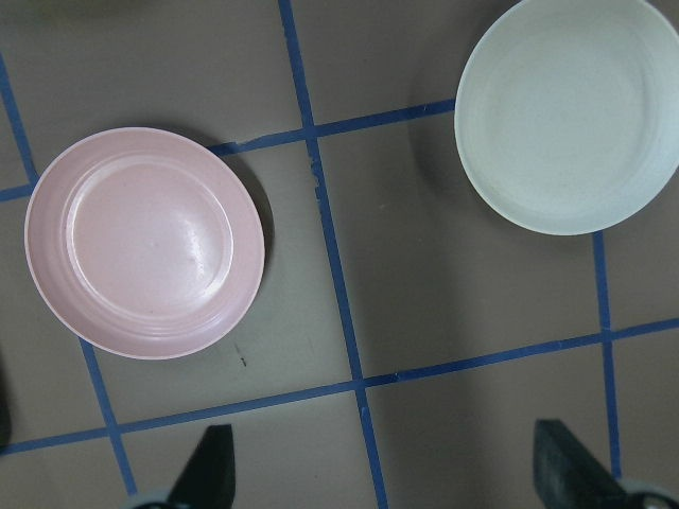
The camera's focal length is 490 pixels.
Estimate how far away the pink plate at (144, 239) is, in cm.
41.1
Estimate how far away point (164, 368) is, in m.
0.473
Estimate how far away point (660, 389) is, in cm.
49.0
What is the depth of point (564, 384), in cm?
48.6
